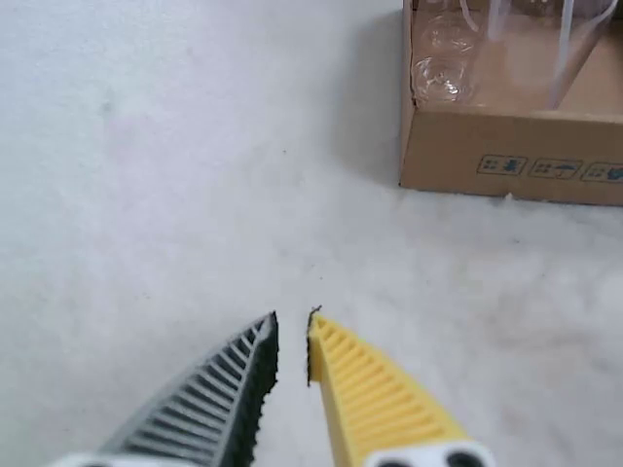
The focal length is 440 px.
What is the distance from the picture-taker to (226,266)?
8.06 inches

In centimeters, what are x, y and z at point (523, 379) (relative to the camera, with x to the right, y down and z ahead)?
(8.1, 5.6, 17.0)

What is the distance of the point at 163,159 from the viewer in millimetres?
242

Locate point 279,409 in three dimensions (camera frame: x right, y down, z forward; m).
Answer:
(-0.013, 0.067, 0.170)

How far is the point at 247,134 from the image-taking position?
248mm

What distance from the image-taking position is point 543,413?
16.4 cm

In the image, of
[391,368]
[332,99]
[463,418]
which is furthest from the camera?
[332,99]

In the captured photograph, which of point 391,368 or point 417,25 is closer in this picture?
point 391,368

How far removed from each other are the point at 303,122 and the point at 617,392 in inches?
7.57

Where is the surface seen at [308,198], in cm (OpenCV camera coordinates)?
(-0.2, -1.8, 22.2)

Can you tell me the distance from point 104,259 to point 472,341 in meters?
0.171

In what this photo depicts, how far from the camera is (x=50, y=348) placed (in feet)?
0.623

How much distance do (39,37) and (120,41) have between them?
0.062 m

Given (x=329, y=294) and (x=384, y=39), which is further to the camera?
(x=384, y=39)

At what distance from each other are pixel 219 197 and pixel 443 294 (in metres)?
0.119

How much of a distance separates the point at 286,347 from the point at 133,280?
8.0cm

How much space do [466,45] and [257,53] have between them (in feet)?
0.421

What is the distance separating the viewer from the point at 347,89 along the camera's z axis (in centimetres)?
26.1

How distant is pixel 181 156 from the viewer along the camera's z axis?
24.2cm

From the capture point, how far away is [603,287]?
18.6 centimetres

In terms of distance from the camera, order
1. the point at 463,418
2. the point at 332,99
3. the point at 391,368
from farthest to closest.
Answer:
the point at 332,99 → the point at 463,418 → the point at 391,368

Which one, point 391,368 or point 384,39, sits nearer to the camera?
point 391,368

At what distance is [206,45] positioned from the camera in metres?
0.291
